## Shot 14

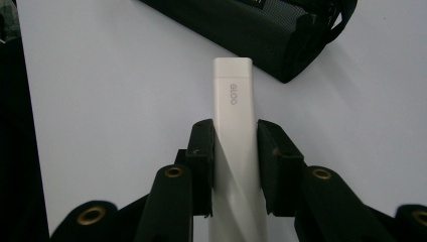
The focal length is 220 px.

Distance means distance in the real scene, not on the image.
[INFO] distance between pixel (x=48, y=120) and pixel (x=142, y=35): 11.1 centimetres.
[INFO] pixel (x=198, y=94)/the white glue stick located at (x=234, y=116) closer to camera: The white glue stick located at (x=234, y=116).
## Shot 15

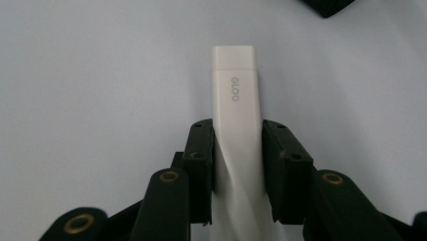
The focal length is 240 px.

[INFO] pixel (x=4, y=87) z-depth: 11.7 centimetres.
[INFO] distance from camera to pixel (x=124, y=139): 11.3 centimetres.
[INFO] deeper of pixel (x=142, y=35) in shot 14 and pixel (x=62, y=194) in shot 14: Pixel (x=142, y=35) in shot 14.
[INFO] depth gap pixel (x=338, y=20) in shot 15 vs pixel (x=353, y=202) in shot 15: 7.2 centimetres.
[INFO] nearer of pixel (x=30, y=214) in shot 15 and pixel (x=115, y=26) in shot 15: Pixel (x=30, y=214) in shot 15.
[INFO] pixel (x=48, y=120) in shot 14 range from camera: 18.1 centimetres.
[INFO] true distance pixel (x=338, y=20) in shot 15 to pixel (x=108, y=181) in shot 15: 14.6 centimetres.
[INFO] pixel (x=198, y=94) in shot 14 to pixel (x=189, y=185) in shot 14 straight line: 12.8 centimetres.
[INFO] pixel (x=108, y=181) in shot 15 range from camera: 10.8 centimetres.
